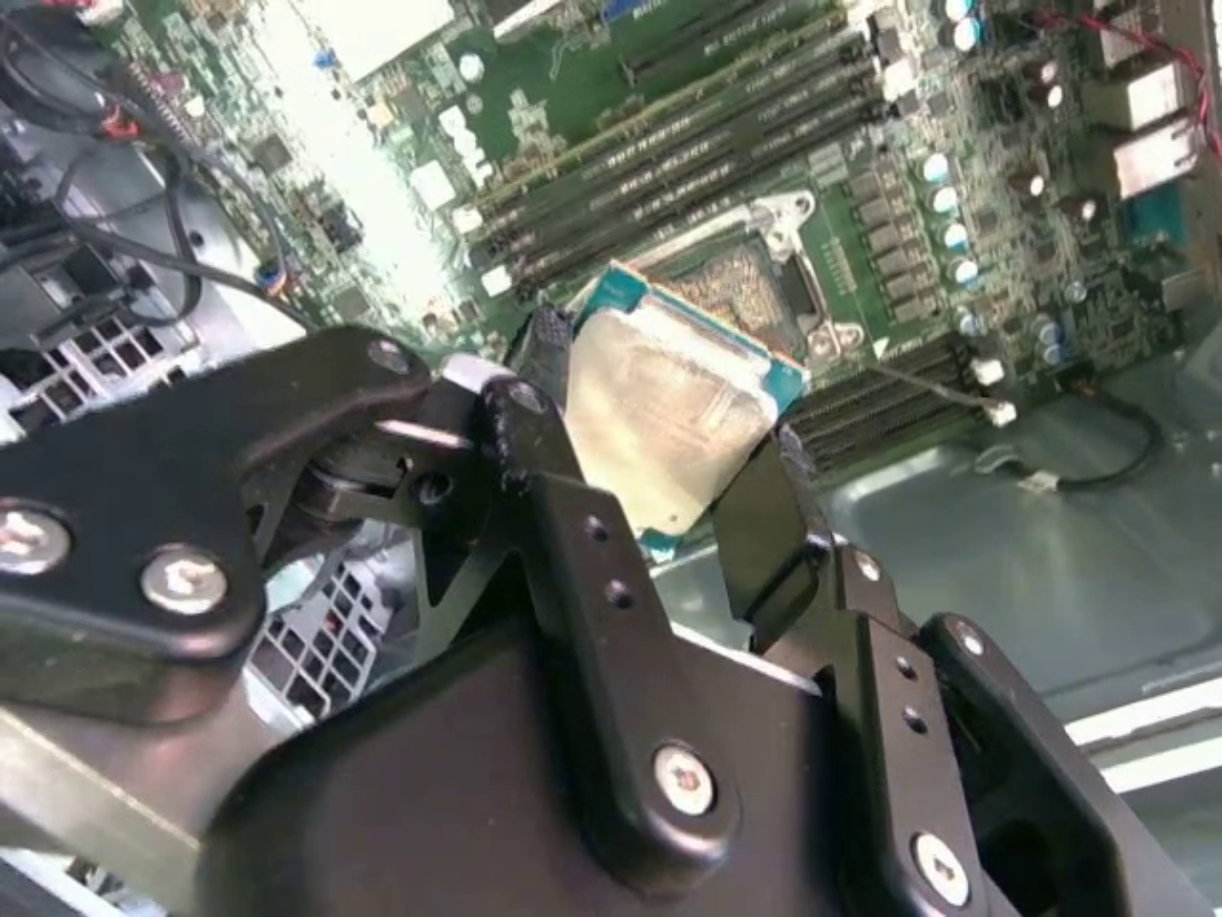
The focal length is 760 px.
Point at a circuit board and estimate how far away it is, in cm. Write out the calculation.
Position in the image: (867, 182)
Opposite edges: (273, 202), (1179, 202)
Apparent span = 1179 - 273 = 906 px
Actual span ~ 31.9 cm
Distance = focal length * actual span / apparent span = 760 * 31.9 / 906 = 26.8 cm
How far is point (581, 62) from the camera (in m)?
0.252
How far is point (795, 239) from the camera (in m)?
0.275
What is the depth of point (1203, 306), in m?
0.266
